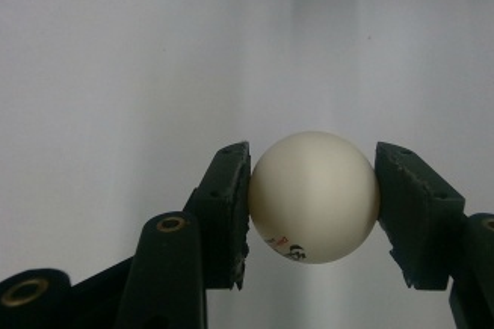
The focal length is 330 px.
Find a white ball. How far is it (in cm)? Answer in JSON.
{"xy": [313, 196], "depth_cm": 7.8}
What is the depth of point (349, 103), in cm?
19.8
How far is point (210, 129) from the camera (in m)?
0.21
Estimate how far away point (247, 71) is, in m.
0.21
